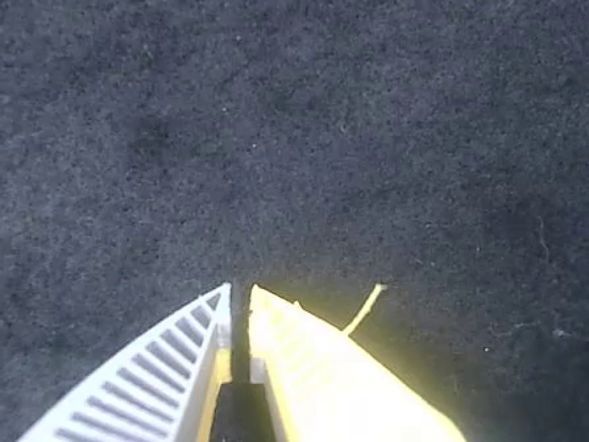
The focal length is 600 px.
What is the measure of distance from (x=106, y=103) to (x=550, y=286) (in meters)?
0.121

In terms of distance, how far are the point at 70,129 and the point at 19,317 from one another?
48 millimetres

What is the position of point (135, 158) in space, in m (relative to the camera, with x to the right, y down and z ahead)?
(-0.041, -0.016, 0.153)

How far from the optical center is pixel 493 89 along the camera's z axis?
5.89 inches

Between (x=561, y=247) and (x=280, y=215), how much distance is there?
70 millimetres

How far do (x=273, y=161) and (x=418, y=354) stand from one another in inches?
2.35

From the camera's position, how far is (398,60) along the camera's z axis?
0.151 m

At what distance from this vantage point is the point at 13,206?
0.499ft

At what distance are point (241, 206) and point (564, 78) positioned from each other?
87 mm

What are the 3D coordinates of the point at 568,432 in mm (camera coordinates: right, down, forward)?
(67, 51, 146)

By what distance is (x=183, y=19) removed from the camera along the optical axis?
0.508ft

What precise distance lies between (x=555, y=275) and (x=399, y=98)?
0.192 feet

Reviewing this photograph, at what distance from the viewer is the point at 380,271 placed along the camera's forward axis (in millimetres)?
148

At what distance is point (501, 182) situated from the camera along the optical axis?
149 millimetres

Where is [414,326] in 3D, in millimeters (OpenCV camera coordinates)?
(29, 26, 147)

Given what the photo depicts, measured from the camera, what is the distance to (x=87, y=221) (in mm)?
152

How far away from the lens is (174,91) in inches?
6.05

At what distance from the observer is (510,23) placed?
15.0 centimetres
